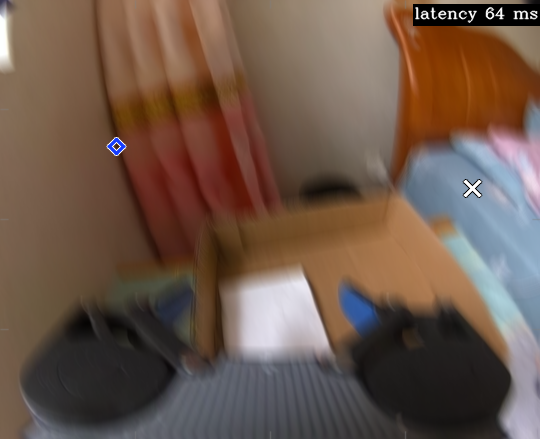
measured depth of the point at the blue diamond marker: 0.455 m
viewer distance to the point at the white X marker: 0.605 m
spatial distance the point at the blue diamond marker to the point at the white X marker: 1.006 m
